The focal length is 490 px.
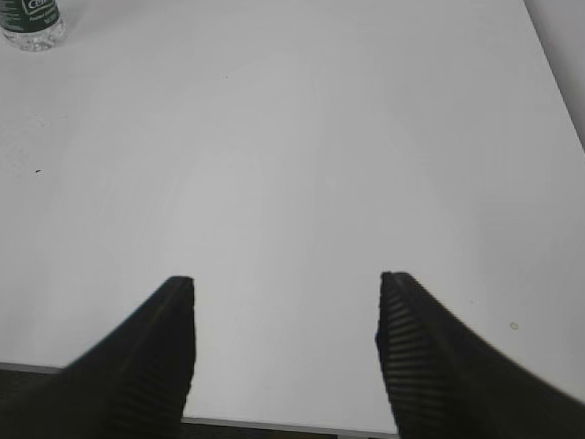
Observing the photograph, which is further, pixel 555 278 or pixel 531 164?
pixel 531 164

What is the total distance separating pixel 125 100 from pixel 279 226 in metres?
0.20

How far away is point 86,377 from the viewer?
0.08 metres

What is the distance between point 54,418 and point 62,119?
1.445 feet

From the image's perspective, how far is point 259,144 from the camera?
45.7cm

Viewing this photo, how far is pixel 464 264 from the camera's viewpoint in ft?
1.30

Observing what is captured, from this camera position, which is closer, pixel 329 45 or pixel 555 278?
pixel 555 278

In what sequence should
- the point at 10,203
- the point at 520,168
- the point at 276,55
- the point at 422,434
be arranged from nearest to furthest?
1. the point at 422,434
2. the point at 10,203
3. the point at 520,168
4. the point at 276,55

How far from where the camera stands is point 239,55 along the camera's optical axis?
53.5cm

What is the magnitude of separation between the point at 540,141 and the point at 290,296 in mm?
303

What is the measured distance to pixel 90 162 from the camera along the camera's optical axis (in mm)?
428

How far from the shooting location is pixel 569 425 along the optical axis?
2.47 inches

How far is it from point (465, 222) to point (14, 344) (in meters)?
0.35

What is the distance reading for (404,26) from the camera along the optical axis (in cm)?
59.0

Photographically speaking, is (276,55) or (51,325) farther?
(276,55)

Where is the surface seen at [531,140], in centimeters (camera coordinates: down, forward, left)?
(-7.8, 48.6, -23.5)

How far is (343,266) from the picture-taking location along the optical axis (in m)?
0.39

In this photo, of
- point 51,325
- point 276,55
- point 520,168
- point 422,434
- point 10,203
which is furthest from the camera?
point 276,55

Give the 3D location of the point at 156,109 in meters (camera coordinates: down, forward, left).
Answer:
(-0.106, 0.474, 0.130)

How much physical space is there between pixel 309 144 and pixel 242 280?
0.512ft

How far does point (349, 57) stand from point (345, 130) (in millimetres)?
117

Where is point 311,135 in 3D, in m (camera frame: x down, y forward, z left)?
(-0.080, 0.469, -0.018)

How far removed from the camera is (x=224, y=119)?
1.556 ft
